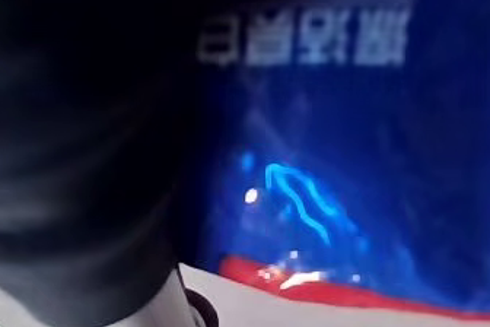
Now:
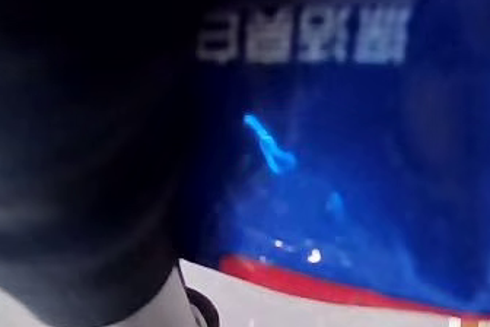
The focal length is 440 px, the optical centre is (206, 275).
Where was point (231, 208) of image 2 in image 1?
moved
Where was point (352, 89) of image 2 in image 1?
on the gripper
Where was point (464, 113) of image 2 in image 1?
on the gripper
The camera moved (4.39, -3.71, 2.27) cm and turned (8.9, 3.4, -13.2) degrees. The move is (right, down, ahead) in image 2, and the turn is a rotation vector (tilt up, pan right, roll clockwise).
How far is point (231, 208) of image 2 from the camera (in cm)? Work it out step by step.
Match in image 1: it moved, so can't triangulate
Depth by eye ≈ 8.1 cm
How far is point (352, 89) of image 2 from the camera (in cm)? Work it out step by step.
Match in image 1: it moves with the camera, so can't triangulate
Depth by eye ≈ 6.4 cm
